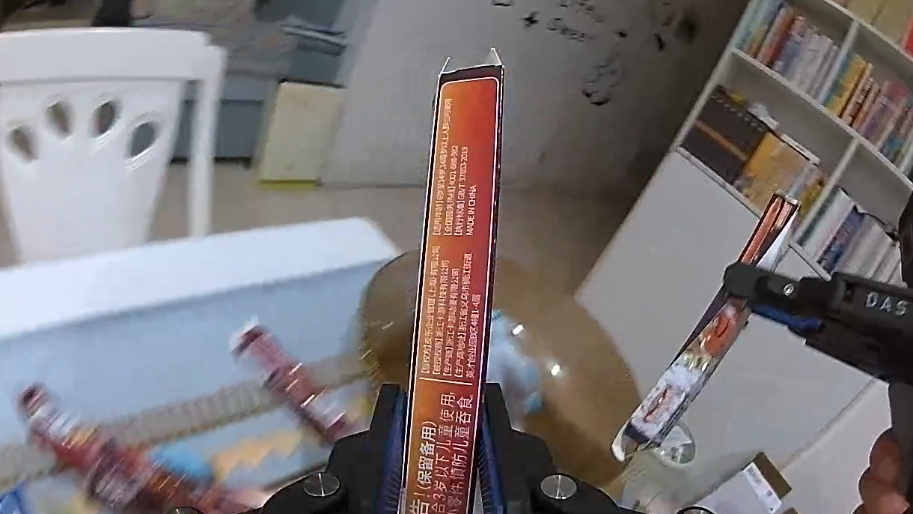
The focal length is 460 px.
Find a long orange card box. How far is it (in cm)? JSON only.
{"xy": [453, 305], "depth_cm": 10.7}
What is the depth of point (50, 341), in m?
0.266
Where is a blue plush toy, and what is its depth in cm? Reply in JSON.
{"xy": [518, 366], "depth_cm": 33.0}
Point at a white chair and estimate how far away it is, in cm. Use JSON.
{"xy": [83, 148], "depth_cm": 43.3}
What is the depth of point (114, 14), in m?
2.130
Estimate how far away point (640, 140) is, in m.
3.298
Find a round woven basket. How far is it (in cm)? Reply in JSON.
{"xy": [585, 349], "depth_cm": 44.5}
